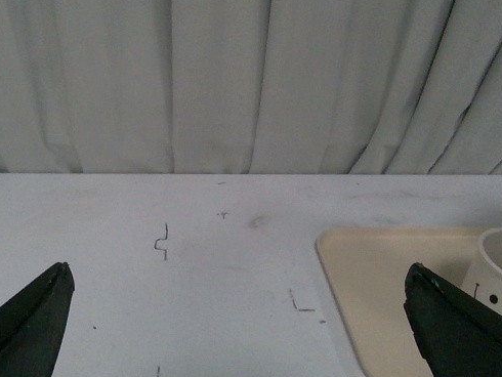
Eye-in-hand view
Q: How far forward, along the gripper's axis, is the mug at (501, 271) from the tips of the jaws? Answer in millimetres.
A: About 183mm.
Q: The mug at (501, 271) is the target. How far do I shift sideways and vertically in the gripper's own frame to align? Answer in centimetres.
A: The gripper should go 25.6cm to the right and 17.2cm down.
